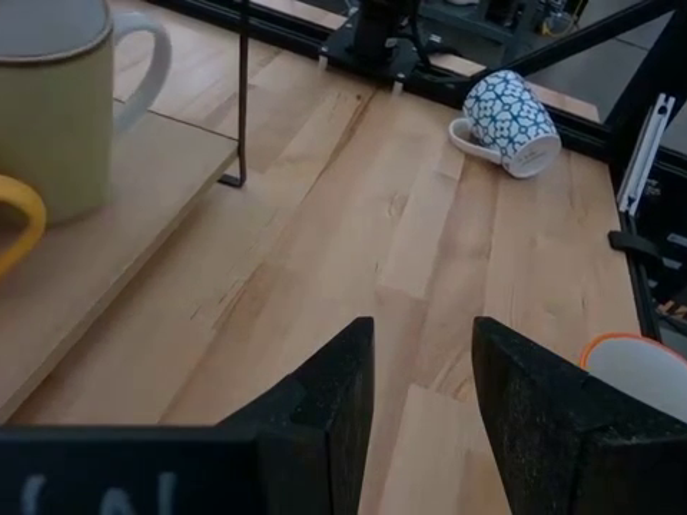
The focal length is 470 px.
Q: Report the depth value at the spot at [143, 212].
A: 0.336 meters
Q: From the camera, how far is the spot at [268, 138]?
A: 0.501 meters
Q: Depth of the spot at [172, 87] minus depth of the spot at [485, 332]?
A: 0.438 meters
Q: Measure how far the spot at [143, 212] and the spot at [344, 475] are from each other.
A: 0.306 meters
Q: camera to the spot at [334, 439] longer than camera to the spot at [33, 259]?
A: nope
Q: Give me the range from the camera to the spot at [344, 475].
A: 0.071 meters
